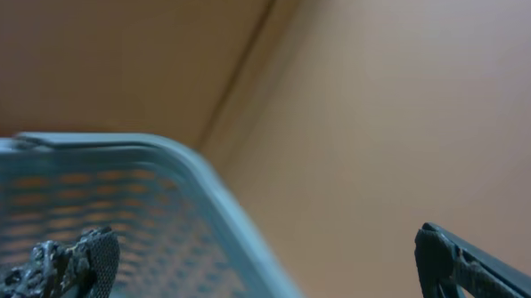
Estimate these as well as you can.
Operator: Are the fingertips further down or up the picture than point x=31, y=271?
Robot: up
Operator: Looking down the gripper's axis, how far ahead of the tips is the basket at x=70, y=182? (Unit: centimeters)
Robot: 17.5 centimeters
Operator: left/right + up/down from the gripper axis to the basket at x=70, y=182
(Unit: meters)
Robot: 0.205 meters to the left and 0.100 meters down
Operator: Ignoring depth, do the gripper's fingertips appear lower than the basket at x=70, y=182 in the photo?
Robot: yes
